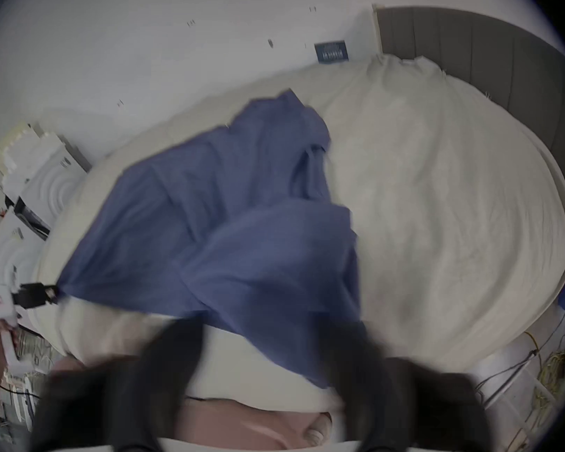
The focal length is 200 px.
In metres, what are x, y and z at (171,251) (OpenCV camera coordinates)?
(-0.154, 0.036, 0.245)

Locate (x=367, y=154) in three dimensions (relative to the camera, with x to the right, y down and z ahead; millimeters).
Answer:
(131, -108, 275)

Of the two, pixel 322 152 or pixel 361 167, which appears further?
pixel 322 152

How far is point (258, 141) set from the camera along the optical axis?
0.34 metres

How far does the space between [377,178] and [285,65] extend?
3.318 feet

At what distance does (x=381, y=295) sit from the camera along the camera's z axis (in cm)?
16.6

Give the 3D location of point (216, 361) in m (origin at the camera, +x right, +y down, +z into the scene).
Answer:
(-0.063, 0.137, 0.162)

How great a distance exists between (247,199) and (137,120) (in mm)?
1284

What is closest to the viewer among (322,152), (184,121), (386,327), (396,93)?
(386,327)

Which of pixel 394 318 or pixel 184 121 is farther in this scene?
pixel 184 121

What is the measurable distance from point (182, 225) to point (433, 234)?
329 mm

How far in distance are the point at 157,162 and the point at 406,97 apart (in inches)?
24.99

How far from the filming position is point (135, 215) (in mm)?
317

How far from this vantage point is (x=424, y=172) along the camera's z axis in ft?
0.76

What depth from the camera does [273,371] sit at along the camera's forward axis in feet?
0.49

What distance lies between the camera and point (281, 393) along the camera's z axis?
0.453 feet

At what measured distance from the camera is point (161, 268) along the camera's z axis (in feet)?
0.76

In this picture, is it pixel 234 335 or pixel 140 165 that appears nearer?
pixel 234 335

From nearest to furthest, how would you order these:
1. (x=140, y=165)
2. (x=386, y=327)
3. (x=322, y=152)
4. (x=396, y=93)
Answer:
(x=386, y=327) → (x=322, y=152) → (x=396, y=93) → (x=140, y=165)

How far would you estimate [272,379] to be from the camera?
0.480 feet

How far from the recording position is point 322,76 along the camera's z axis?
0.57 m

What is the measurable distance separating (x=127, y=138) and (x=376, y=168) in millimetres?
1507

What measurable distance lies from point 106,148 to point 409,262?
69.35 inches
